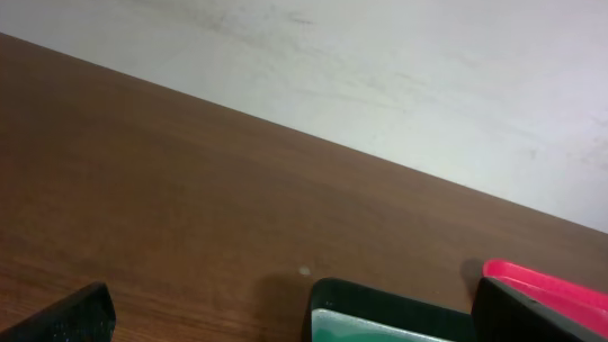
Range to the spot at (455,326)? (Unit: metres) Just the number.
0.312

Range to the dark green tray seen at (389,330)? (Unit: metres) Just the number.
0.310

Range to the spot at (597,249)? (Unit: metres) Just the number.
0.632

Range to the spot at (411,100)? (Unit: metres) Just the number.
0.599

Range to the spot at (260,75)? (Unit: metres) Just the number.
0.589

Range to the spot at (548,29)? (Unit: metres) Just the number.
0.539

